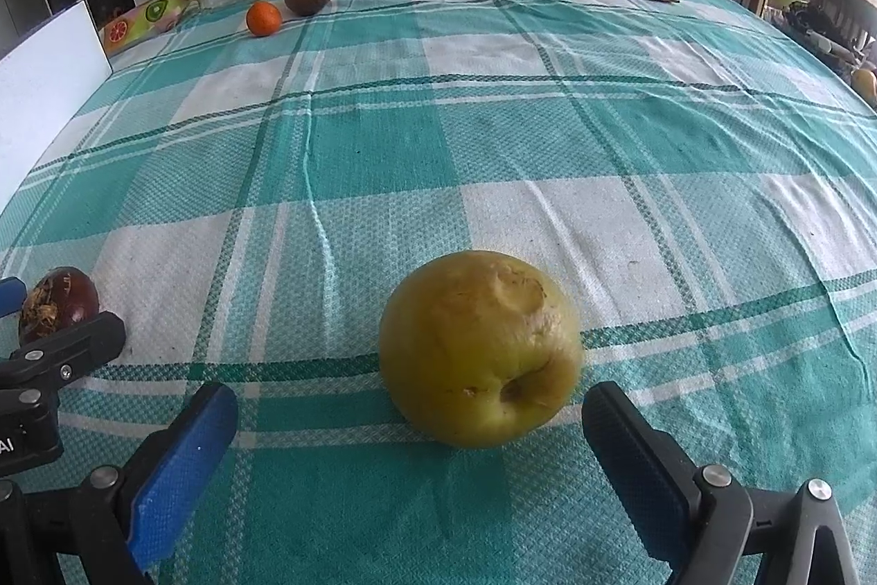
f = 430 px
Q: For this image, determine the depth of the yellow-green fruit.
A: 86mm
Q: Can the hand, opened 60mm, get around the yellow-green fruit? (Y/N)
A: Y
